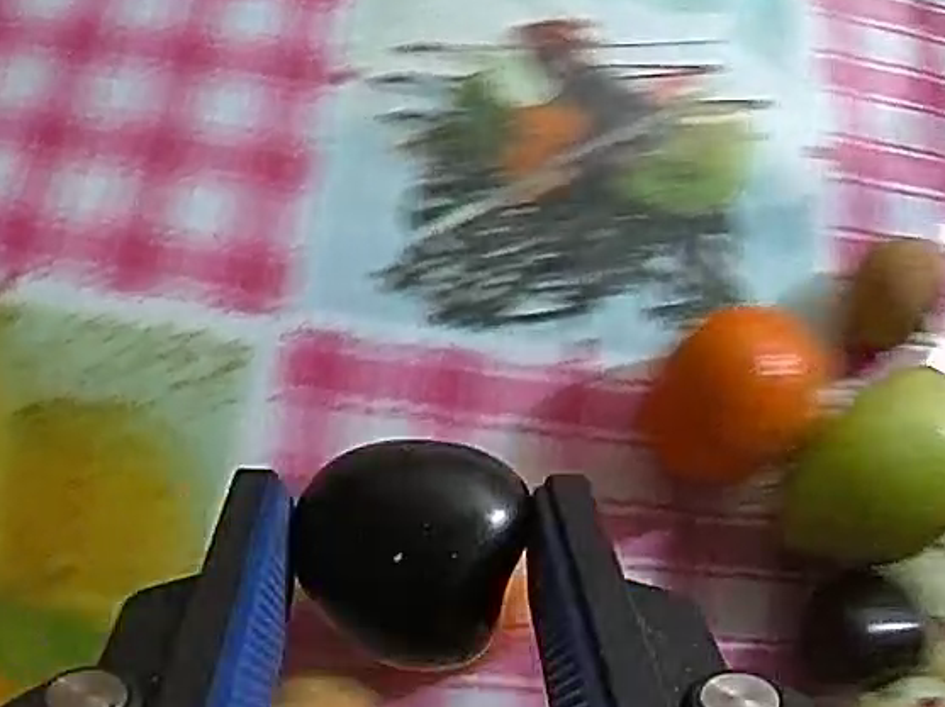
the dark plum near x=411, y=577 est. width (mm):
27
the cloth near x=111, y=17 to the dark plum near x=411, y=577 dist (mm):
175
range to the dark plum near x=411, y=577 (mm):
115
